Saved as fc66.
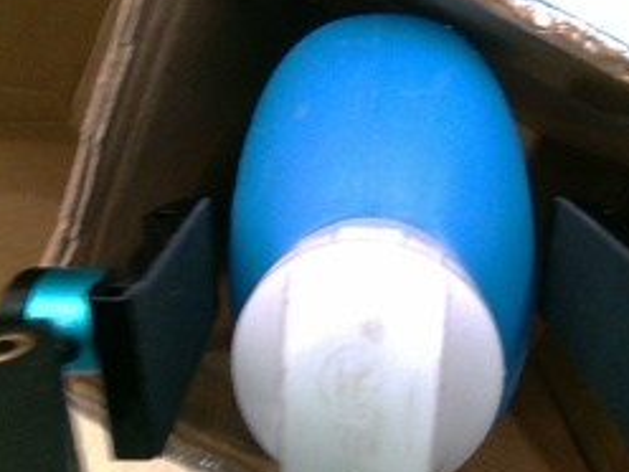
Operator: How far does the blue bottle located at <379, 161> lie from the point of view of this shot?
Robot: Roughly 8.2 centimetres.
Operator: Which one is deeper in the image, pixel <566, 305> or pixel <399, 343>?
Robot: Farther: pixel <566, 305>
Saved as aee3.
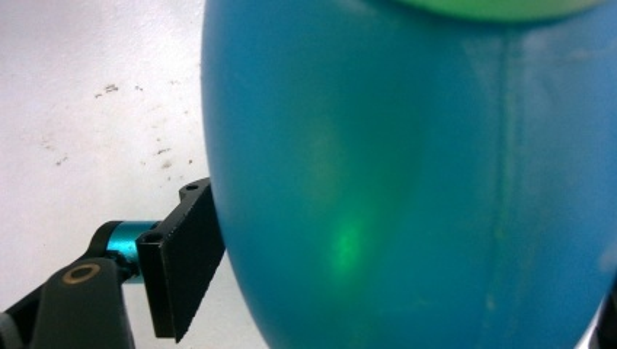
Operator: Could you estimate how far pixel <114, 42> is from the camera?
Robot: Roughly 23.4 centimetres from the viewpoint.
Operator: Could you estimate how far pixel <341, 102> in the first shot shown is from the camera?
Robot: Looks like 8.8 centimetres.
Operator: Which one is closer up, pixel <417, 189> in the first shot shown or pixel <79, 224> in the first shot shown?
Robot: Pixel <417, 189> in the first shot shown, I think.
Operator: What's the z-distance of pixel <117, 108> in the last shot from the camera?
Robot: About 21.5 centimetres from the camera.
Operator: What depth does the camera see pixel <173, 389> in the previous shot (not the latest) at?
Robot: Pixel <173, 389> in the previous shot (not the latest) sits about 8.7 centimetres away.
